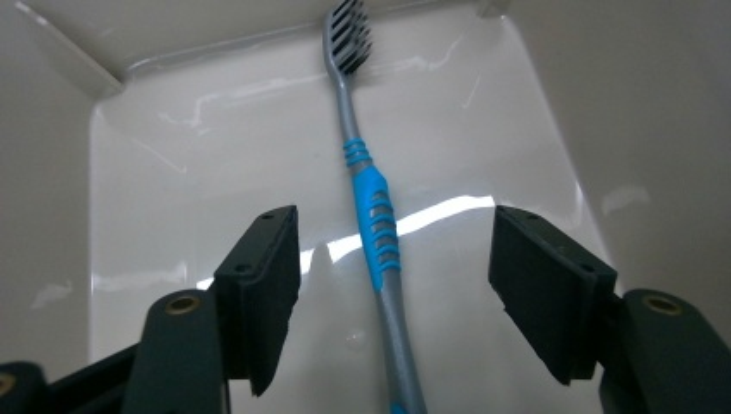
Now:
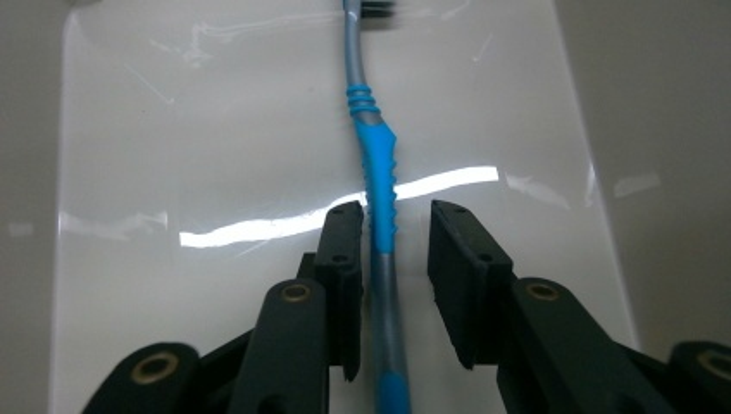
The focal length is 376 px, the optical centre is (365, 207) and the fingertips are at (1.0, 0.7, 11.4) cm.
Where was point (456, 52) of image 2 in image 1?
[443, 99]
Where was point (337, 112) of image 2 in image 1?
[333, 164]
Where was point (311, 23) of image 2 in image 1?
[305, 87]
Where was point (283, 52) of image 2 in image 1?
[281, 116]
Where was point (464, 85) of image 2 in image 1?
[453, 126]
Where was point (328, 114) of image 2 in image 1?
[325, 167]
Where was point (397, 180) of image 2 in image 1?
[393, 217]
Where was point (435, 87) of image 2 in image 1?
[425, 131]
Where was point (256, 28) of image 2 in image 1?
[253, 97]
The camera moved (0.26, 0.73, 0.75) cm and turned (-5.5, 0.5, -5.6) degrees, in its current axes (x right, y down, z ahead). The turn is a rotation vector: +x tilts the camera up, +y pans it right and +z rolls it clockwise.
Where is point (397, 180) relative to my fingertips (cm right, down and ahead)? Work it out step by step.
In image 1: (393, 217)
Lens distortion: small
With the camera's turn undone = (393, 217) rotated by (5.5, -0.5, 5.6) degrees = (390, 183)
Shift in x = 390 - 397 = -7 px, too small to triangulate
Depth ≈ 11.9 cm
Right of the camera = (x - centre x) × depth / focal length = (397 - 365) × 11.9 / 376 = 1.0 cm
Down from the camera = (y - centre y) × depth / focal length = (180 - 207) × 11.9 / 376 = -0.9 cm
From the fingertips = (right, down, depth) - fingertips = (1.0, -0.9, 11.9) - (1.0, 0.7, 11.4) = (0.0, -1.6, 0.5) cm
Would closing now pinch that exact spot? maybe
